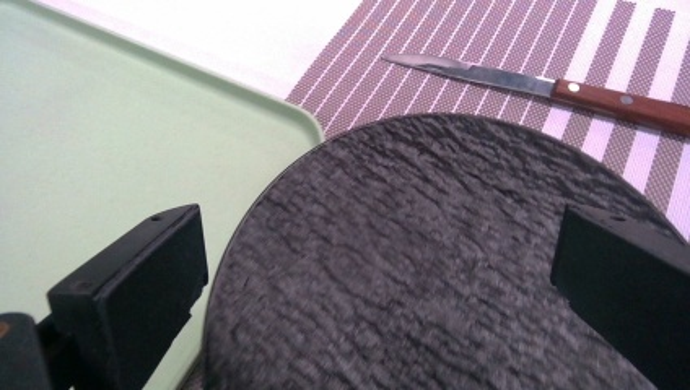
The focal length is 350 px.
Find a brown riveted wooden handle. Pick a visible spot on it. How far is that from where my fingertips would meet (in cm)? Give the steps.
Where the fingertips would meet: at (372, 221), depth ≈ 11.2 cm
Brown riveted wooden handle: at (664, 116), depth ≈ 18.7 cm
Forward = object depth − fingertip depth = 18.7 − 11.2 = 7.5 cm
Right of the fingertips ≈ 16.2 cm
Down from the fingertips ≈ -5.1 cm
Straight-line distance = √(forward² + right² + down²) = √(7.5² + 16.2² + (-5.1)²) = 18.6 cm
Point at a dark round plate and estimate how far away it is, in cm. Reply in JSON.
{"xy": [384, 290], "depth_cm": 16.0}
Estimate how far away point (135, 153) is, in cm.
22.6
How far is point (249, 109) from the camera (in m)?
0.230
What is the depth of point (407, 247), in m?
0.167
